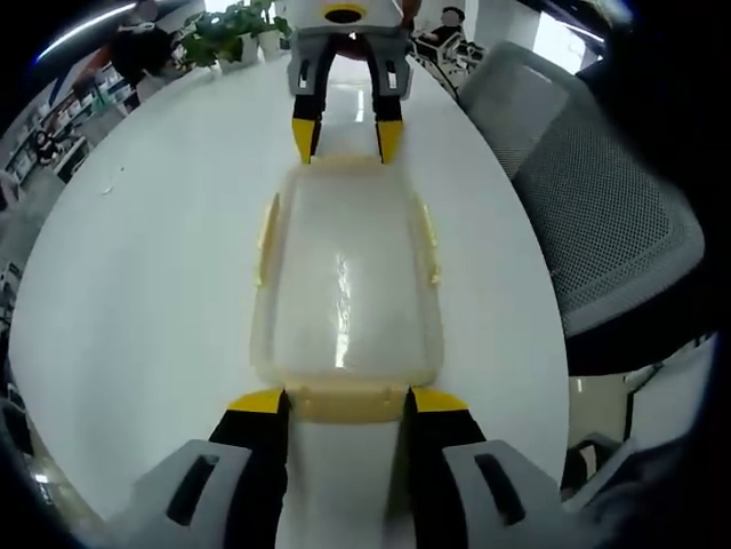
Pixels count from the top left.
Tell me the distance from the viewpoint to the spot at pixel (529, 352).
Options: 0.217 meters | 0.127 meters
0.127 meters
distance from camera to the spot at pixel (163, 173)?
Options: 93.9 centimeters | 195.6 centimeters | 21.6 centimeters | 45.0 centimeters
21.6 centimeters
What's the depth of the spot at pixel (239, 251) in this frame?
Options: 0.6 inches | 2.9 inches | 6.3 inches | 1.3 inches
6.3 inches
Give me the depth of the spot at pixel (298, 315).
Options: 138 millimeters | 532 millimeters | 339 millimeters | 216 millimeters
138 millimeters
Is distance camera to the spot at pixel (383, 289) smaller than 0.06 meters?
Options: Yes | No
No
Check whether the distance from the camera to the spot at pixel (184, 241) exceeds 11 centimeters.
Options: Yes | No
Yes
